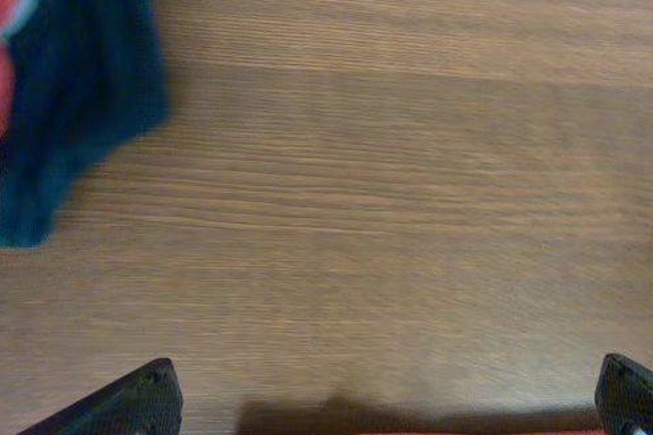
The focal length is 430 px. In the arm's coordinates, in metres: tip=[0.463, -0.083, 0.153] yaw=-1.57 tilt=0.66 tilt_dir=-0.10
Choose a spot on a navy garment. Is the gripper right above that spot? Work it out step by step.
Navy garment: pixel (85, 52)
Going straight down, the gripper lands at: (366, 338)
Gap right in the image ≈ -0.170 m
Gap up in the image ≈ 0.161 m
Image right, in the arm's axes = (cos(yaw), sin(yaw)) = (cos(-1.57), sin(-1.57)) = (0.001, -1.000)
Image up, in the arm's axes = (-sin(yaw), cos(yaw)) = (1.000, 0.001)
Move = gap right × image right + gap up × image up = -0.170 × (0.001, -1.000) + 0.161 × (1.000, 0.001) = (0.161, 0.170) m
Goal = tip + move = (0.463, -0.083) + (0.161, 0.170) = (0.624, 0.087) m
Length of the move = √(0.161² + 0.170²) = 0.234 m
Lined up (within 0.02 m)? 0.234 ≥ 0.02, so no
